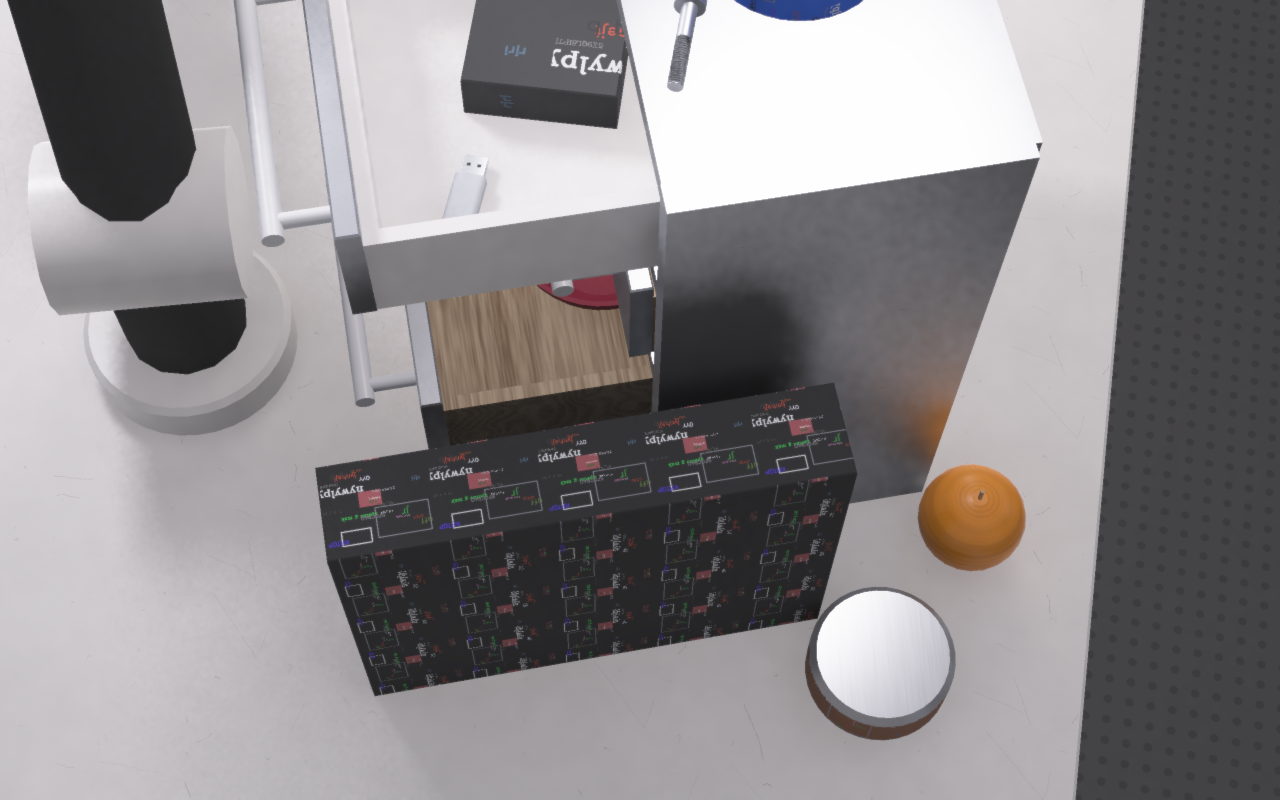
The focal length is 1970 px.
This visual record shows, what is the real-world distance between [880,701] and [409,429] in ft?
1.11

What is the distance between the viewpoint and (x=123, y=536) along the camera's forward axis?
3.942 feet

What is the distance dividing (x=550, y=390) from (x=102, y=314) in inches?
13.16

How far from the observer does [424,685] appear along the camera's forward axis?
1.16 m

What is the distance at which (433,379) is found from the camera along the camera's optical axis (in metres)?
1.05

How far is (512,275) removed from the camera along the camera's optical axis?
943 millimetres

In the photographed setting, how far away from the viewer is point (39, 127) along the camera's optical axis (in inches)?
52.42

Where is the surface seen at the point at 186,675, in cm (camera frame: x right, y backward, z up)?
(-26.8, -116.3, -16.3)

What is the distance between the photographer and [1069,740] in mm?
1153

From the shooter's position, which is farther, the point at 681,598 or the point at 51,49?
the point at 681,598

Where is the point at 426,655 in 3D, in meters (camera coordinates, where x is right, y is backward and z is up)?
(-0.120, -1.112, -0.144)

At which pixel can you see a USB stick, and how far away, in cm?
[467,187], 96.4 cm

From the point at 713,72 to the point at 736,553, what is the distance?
281 millimetres

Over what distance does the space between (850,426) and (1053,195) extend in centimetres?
30.0

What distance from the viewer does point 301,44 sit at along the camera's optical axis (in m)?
1.36

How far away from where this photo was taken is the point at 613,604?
43.10 inches

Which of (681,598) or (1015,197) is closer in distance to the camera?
(1015,197)

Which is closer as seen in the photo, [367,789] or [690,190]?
[690,190]

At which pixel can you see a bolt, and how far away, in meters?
[683,41], 0.896 meters
